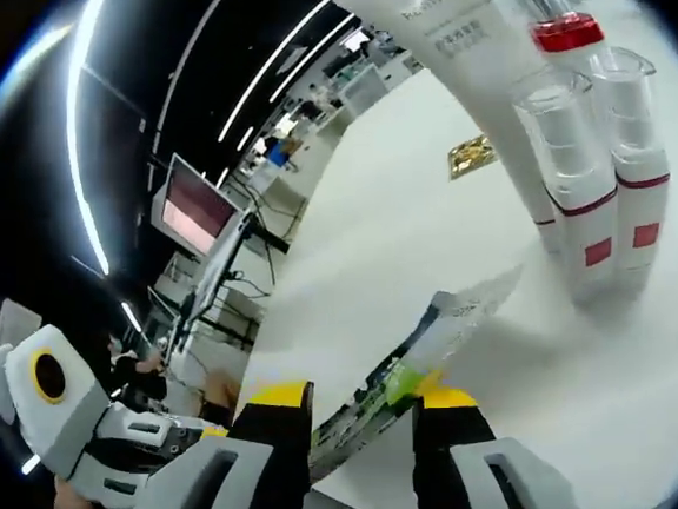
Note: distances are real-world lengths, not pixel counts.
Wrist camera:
Query: Distance between the spot at (303,147) and the spot at (266,361) please
A rough figure will do.
Result: 253 centimeters
Query: Give me the range from the camera to the spot at (383,72). A rough figure will do.
Result: 199 centimeters
Query: depth of the spot at (336,154) relative to the spot at (266,361), how much more
A rough figure will do.
Result: 46 centimeters
Query: Where along the depth axis is the spot at (482,238), counting from the camera? A rough figure will do.
Result: 18 centimeters
Query: I'd like to know the distance between the spot at (482,238) and the spot at (187,351). A rough figure will do.
Result: 169 centimeters
